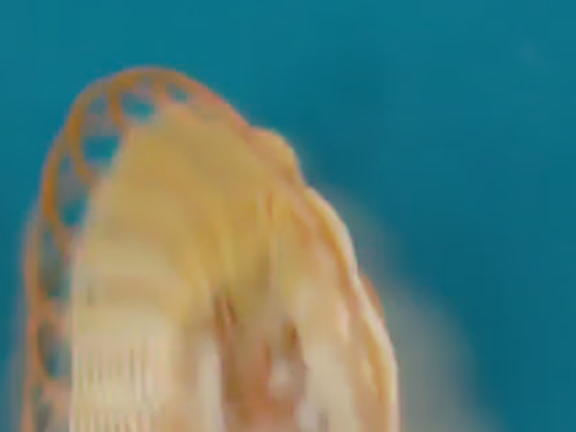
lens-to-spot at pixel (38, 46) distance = 18.2 inches
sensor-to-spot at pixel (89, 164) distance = 18.1 inches
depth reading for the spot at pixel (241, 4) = 18.5 inches
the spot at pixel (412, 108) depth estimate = 18.8 inches
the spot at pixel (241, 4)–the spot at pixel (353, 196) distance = 3.4 inches
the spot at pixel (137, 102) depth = 18.3 inches
